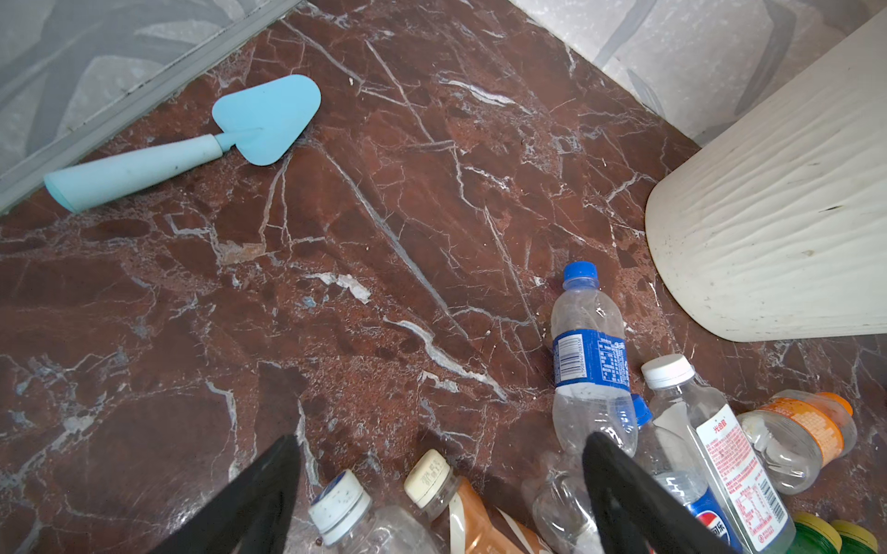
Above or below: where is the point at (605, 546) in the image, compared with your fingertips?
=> below
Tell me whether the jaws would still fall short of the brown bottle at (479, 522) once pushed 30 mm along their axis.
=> yes
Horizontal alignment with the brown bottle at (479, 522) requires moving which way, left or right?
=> right
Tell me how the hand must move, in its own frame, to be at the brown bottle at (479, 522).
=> 26 mm right, then 140 mm down, then 53 mm forward
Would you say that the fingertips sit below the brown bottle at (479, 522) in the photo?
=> no
